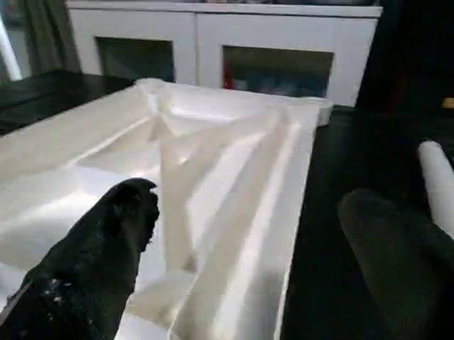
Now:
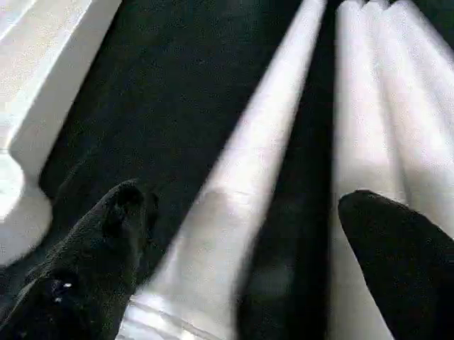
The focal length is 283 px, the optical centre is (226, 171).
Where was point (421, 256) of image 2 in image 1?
on the gripper
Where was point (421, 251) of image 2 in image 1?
on the gripper
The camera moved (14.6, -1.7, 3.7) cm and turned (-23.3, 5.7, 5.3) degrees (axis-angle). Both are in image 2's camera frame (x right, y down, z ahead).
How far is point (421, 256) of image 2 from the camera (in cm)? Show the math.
Match in image 1: it moves with the camera, so can't triangulate
Estimated depth ≈ 6.2 cm
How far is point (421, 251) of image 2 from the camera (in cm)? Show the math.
Match in image 1: it moves with the camera, so can't triangulate
Estimated depth ≈ 6.2 cm
